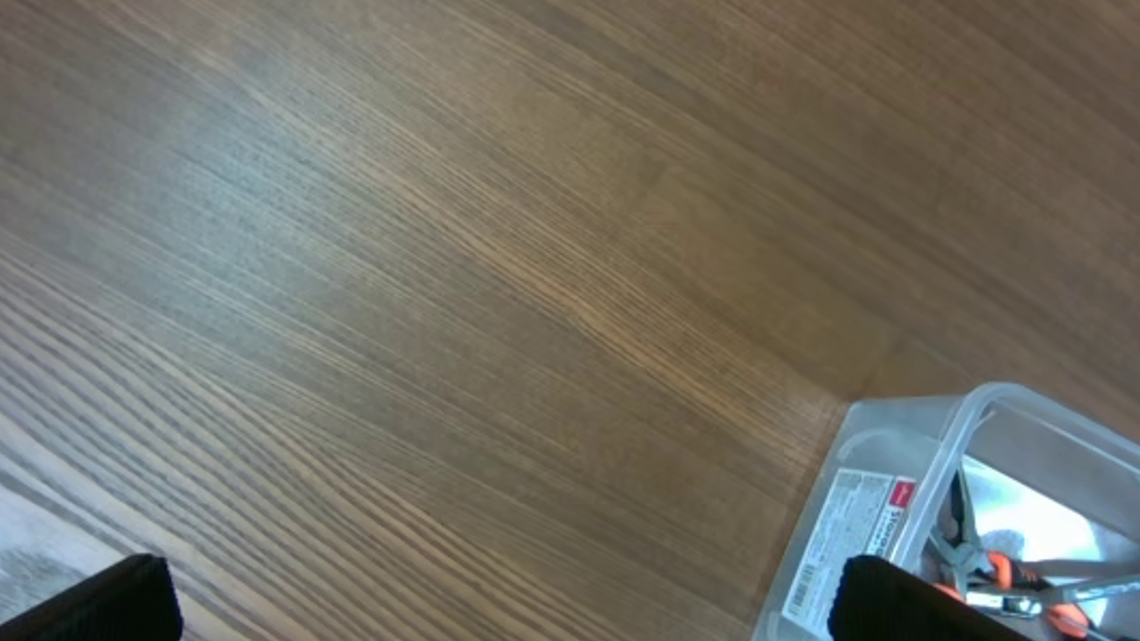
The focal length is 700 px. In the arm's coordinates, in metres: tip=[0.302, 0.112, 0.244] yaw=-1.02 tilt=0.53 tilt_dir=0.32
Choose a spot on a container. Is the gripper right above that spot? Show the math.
Container: pixel (1078, 498)
Going straight down, the gripper lands at: (441, 439)
Gap right in the image ≈ 0.366 m
Gap up in the image ≈ -0.033 m
Image right, in the arm's axes = (cos(yaw), sin(yaw)) = (cos(-1.02), sin(-1.02)) = (0.523, -0.852)
Image up, in the arm's axes = (-sin(yaw), cos(yaw)) = (0.852, 0.523)
Move = gap right × image right + gap up × image up = 0.366 × (0.523, -0.852) + (-0.033) × (0.852, 0.523) = (0.163, -0.329) m
New position = tip + move = (0.302, 0.112) + (0.163, -0.329) = (0.465, -0.217) m
Length of the move = √(0.163² + (-0.329)²) = 0.367 m
Lined up (within 0.02 m)? 0.367 ≥ 0.02, so no
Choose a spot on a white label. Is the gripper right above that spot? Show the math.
White label: pixel (868, 494)
Going straight down, the gripper lands at: (441, 439)
Gap right in the image ≈ 0.198 m
Gap up in the image ≈ -0.021 m
Image right, in the arm's axes = (cos(yaw), sin(yaw)) = (cos(-1.02), sin(-1.02)) = (0.523, -0.852)
Image up, in the arm's axes = (-sin(yaw), cos(yaw)) = (0.852, 0.523)
Move = gap right × image right + gap up × image up = 0.198 × (0.523, -0.852) + (-0.021) × (0.852, 0.523) = (0.086, -0.180) m
New position = tip + move = (0.302, 0.112) + (0.086, -0.180) = (0.388, -0.068) m
Length of the move = √(0.086² + (-0.180)²) = 0.199 m
Lined up (within 0.02 m)? 0.199 ≥ 0.02, so no
